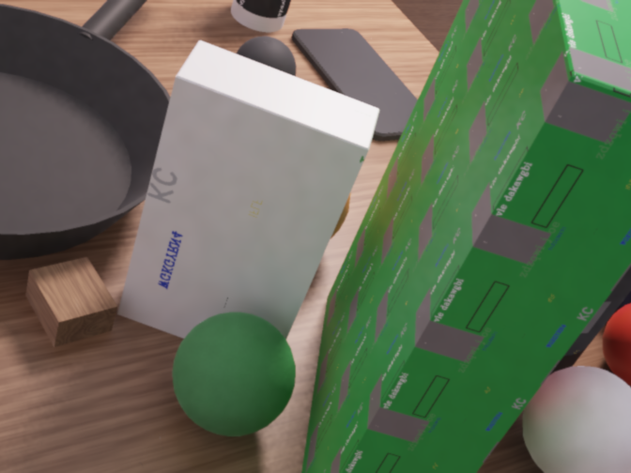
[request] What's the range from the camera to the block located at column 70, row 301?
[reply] 514 mm
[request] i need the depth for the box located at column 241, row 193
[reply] 471 mm
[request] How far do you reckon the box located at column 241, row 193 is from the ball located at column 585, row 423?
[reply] 231 mm
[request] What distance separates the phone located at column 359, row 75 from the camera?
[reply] 821 mm
